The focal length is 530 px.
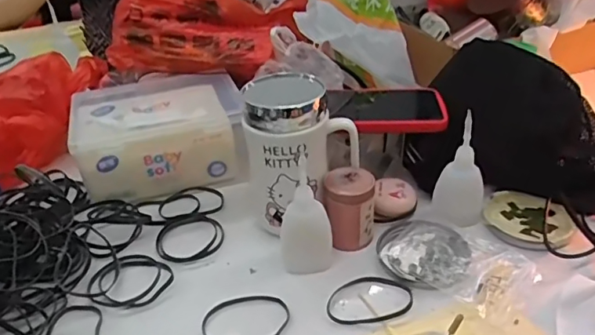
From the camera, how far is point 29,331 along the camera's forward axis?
1.360 feet

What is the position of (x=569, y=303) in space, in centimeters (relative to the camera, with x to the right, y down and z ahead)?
(21.2, 10.6, 41.0)

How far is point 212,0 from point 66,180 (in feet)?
0.84

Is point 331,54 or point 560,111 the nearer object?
point 560,111

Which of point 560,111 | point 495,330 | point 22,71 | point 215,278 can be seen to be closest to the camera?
point 495,330

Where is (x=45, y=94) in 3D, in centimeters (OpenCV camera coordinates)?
(-29.1, -8.4, 60.8)

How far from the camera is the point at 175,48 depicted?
0.62 metres

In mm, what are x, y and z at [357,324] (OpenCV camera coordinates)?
(46, 122, 410)

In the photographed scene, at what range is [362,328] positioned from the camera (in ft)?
1.33

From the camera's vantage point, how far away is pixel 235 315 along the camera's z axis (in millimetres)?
421

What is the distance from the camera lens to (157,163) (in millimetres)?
541

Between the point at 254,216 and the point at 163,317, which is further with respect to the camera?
the point at 254,216

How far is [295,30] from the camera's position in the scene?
0.61 m

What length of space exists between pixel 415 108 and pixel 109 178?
390 millimetres

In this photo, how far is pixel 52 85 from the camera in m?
0.62

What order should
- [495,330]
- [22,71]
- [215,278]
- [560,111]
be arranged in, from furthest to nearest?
[22,71]
[560,111]
[215,278]
[495,330]

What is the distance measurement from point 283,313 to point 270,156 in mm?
129

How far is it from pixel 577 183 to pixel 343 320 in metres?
0.27

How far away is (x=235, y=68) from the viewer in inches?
25.16

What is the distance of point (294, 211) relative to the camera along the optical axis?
17.14 inches

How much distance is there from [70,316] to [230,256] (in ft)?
0.46

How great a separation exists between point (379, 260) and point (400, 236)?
0.04 meters
